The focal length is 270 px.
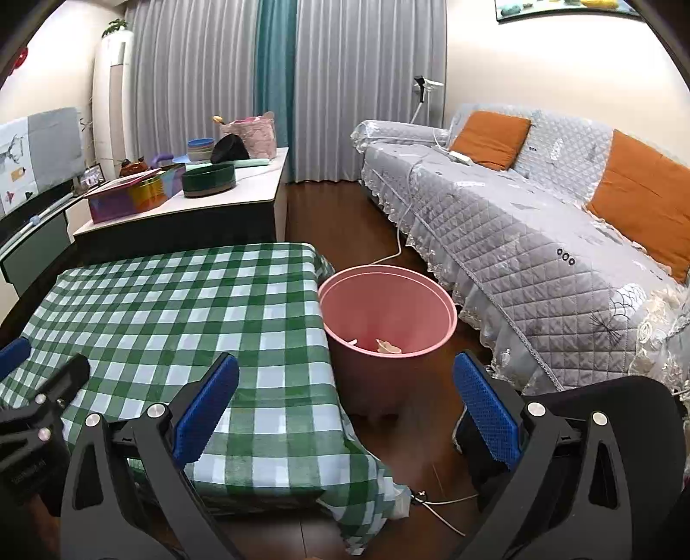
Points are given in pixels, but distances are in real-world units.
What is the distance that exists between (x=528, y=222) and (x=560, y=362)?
12.21 inches

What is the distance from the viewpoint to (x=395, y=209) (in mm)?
1225

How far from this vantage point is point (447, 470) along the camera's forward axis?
0.434 metres

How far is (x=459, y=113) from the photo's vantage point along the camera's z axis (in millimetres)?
1555

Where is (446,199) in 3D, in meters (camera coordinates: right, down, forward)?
(0.326, -0.267, 0.779)

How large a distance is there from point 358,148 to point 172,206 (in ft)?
4.825

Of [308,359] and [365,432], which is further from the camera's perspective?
[365,432]

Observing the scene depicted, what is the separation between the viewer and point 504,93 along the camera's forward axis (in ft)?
3.809

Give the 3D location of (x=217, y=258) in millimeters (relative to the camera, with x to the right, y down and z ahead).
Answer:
(-258, -49, 492)

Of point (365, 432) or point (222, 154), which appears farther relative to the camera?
point (222, 154)

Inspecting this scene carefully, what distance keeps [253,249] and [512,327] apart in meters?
0.607

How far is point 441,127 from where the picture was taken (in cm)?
206.2

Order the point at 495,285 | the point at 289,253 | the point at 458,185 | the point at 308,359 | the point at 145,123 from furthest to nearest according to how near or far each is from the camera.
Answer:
the point at 145,123
the point at 458,185
the point at 495,285
the point at 289,253
the point at 308,359

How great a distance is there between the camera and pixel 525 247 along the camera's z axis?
18.63 inches

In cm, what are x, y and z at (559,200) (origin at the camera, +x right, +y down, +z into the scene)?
(81.0, -31.0, 71.5)

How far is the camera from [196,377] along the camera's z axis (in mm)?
265

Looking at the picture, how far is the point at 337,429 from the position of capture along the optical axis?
0.231 metres

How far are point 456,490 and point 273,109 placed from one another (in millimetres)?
2453

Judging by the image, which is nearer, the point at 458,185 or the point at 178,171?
the point at 178,171

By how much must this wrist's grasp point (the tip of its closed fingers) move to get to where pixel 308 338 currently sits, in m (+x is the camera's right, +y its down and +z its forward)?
(-0.047, 0.034, 0.202)

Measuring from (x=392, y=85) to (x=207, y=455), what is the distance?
2606 mm

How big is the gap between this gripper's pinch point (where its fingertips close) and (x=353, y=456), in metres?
0.158

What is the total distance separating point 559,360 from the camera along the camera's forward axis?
382 mm

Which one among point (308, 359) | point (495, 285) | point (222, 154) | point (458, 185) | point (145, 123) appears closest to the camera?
point (308, 359)

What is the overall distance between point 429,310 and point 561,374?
1.061ft

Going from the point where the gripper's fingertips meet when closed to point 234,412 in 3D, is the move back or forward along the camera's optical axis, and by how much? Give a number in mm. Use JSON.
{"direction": "forward", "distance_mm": 107}

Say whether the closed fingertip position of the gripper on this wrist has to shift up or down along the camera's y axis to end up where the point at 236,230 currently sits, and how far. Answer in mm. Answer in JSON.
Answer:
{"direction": "up", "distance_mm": 148}
